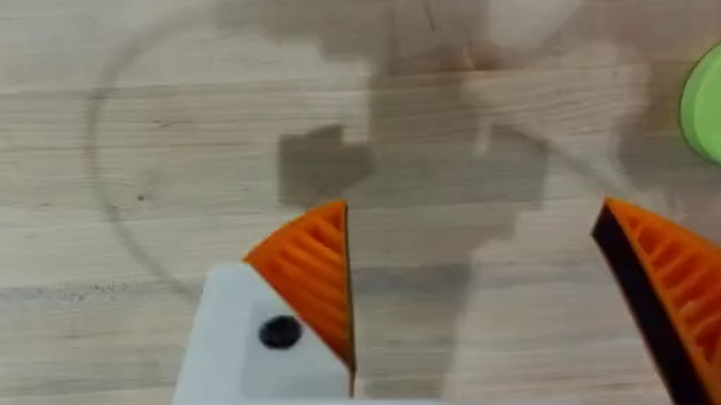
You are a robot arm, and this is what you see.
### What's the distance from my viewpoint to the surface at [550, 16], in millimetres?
Close to 250 mm.

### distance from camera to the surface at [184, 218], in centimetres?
26.0 cm from the camera.

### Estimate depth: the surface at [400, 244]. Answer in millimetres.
267 mm from the camera.

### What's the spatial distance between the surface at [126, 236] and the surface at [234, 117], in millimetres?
My estimate is 82 mm.

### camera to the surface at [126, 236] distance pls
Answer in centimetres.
About 25.7 cm from the camera.

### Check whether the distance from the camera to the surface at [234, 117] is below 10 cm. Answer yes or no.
no

